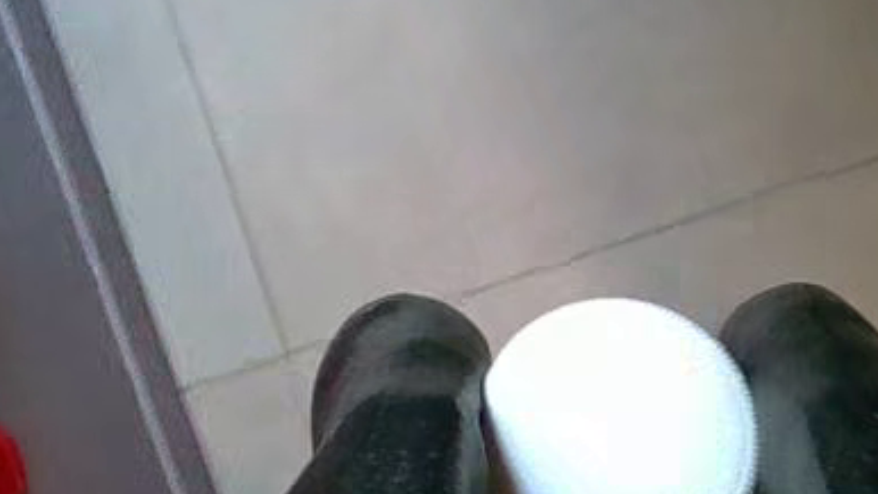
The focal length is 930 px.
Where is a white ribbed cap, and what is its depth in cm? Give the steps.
Pixel: (622, 442)
Opposite edges: (499, 455), (753, 433)
Apparent size = √((753 - 499)² + (455 - 433)²) = 255 px
True size ≈ 2.2 cm
Depth = focal length × true size / apparent size = 930 × 2.2 / 255 = 8.0 cm
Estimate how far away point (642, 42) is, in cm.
65.1
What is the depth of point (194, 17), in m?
0.682
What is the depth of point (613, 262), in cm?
66.3
